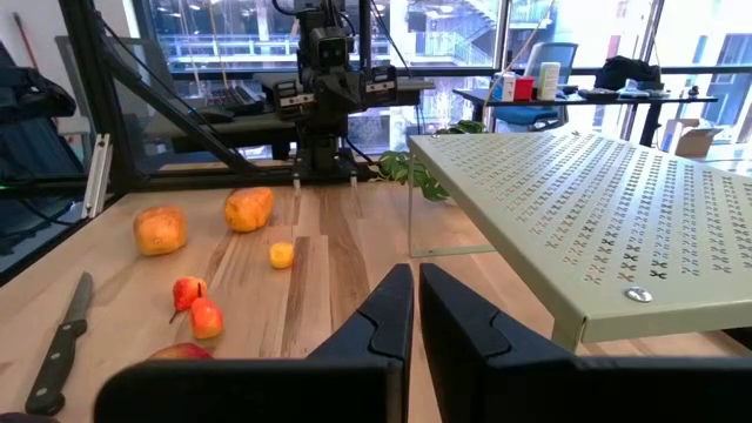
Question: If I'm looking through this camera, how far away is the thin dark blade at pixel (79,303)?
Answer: 38.4 cm

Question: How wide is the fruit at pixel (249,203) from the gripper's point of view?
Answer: 6.3 cm

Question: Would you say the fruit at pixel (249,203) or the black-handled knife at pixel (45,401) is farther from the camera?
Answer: the fruit

